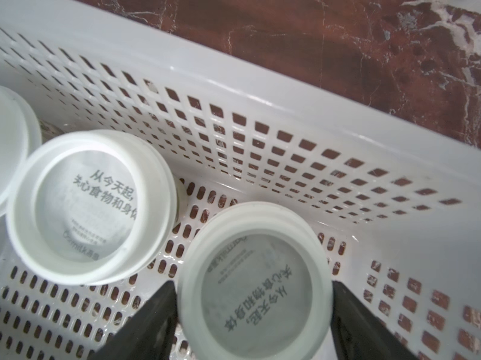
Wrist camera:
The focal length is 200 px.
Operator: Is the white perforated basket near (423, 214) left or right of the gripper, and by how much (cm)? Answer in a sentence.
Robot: The horizontal offset in the image from the tool tip to the white perforated basket near (423, 214) is 8.7 cm right.
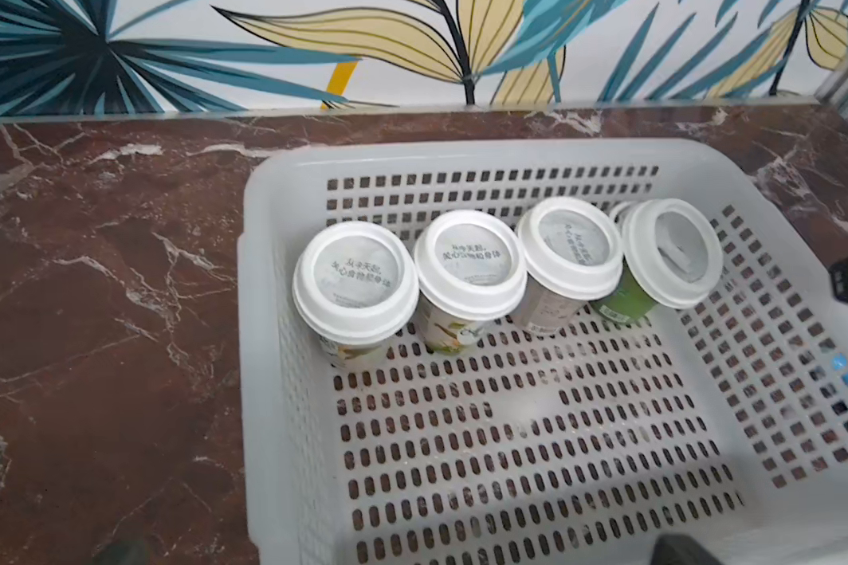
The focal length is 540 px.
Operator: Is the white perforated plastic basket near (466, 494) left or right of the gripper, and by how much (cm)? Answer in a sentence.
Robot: The horizontal offset in the image from the tool tip to the white perforated plastic basket near (466, 494) is 4.1 cm right.
